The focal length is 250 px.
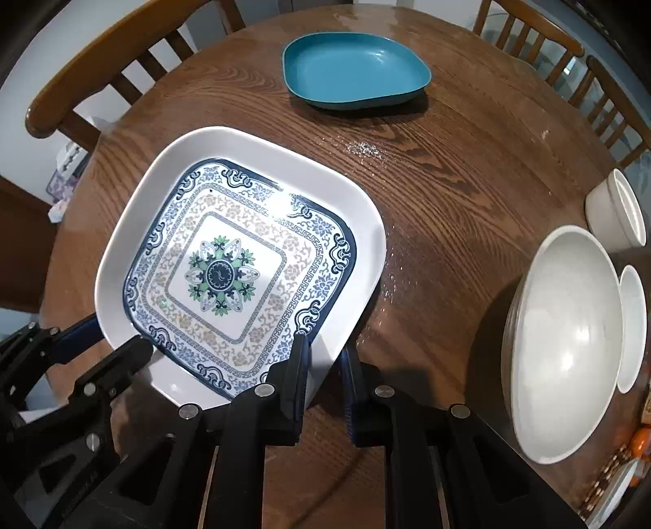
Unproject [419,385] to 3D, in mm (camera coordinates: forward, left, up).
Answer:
(138, -60, -67)

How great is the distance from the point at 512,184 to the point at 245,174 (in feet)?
0.700

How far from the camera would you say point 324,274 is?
135 mm

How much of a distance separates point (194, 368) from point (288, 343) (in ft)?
0.194

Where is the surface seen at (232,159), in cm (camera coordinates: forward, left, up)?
(13.6, 5.6, 7.4)

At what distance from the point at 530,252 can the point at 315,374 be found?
187mm

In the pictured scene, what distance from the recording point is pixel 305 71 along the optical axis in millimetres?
180

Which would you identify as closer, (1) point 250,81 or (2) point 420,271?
(2) point 420,271

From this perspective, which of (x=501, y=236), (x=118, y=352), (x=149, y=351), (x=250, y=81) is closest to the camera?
(x=118, y=352)

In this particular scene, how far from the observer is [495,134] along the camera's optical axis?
0.564ft

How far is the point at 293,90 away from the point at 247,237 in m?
0.139

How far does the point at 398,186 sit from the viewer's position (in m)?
0.162

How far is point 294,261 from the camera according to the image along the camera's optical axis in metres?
0.135

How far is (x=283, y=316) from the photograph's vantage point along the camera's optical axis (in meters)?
0.132

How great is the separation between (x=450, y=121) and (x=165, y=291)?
0.859 ft

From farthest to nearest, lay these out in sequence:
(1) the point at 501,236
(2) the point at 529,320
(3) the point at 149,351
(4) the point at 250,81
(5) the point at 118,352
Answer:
(4) the point at 250,81 > (1) the point at 501,236 > (2) the point at 529,320 > (3) the point at 149,351 > (5) the point at 118,352

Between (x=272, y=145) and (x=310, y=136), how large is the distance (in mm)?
57

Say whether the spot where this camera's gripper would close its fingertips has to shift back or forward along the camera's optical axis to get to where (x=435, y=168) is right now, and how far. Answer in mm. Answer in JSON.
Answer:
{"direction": "forward", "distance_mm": 35}

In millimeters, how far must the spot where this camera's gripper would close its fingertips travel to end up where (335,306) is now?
23

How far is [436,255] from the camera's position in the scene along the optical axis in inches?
6.01

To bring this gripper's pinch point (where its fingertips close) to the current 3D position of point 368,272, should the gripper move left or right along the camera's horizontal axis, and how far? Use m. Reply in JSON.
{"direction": "right", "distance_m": 0.023}

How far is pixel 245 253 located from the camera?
0.438ft

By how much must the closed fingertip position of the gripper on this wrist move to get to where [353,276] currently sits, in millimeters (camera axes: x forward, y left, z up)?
(5, -15, 38)

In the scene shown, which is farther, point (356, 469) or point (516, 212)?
point (516, 212)

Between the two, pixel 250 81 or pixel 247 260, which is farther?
pixel 250 81

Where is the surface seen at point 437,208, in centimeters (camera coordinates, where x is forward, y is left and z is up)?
(15.9, -8.0, 4.9)

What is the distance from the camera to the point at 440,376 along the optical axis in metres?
0.139
